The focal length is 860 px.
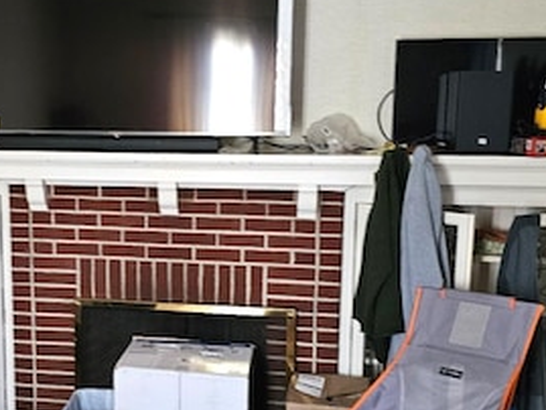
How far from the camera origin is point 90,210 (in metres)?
3.56

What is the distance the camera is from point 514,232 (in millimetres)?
3186

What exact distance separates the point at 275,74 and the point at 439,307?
102cm

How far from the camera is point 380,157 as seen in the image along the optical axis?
3.22 metres

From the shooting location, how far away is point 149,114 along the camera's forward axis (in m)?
3.27

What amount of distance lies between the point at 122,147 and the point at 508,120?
4.61 ft

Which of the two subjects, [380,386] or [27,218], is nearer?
[380,386]

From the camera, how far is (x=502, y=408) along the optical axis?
279 centimetres

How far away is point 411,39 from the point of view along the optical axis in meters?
3.43

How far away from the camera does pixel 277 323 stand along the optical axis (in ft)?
11.7

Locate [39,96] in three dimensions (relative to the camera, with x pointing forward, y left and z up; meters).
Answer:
(3.30, 0.90, 0.42)

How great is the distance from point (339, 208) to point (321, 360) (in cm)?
63

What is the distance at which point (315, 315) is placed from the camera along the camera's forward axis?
3.54 meters

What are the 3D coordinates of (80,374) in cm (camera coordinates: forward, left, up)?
(360, 83, -73)

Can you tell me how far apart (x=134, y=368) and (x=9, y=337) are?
0.79 metres

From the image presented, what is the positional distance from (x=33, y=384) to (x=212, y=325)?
84cm

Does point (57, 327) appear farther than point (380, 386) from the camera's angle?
Yes

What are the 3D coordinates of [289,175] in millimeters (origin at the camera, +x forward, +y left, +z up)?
(3266, -55, 107)

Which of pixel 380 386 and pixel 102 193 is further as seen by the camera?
pixel 102 193

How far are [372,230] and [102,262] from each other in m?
1.15

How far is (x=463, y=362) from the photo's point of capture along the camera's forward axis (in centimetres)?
292
